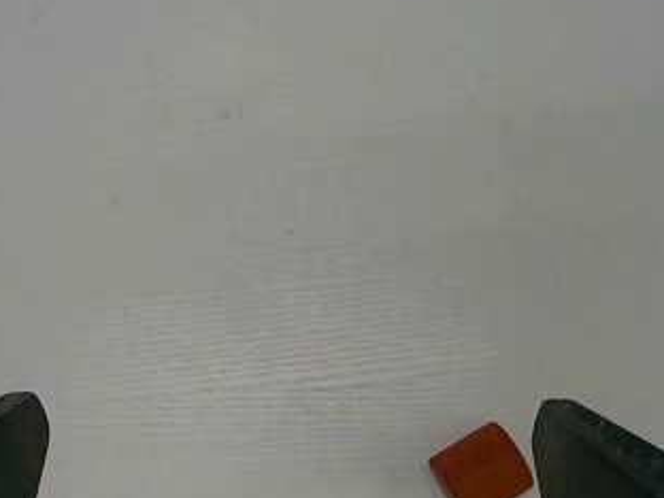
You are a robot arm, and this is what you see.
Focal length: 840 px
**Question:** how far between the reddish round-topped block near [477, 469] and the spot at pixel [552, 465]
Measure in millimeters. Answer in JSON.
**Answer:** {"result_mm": 171}

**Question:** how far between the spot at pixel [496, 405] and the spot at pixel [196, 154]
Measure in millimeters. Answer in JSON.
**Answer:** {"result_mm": 162}

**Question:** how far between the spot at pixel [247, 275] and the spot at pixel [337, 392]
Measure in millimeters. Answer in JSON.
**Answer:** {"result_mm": 60}

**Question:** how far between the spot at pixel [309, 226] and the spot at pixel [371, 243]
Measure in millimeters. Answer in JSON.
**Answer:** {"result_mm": 27}

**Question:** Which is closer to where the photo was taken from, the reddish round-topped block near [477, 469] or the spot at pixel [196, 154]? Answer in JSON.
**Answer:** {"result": "reddish round-topped block near [477, 469]"}

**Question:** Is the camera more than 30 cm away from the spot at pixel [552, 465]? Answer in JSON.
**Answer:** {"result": false}

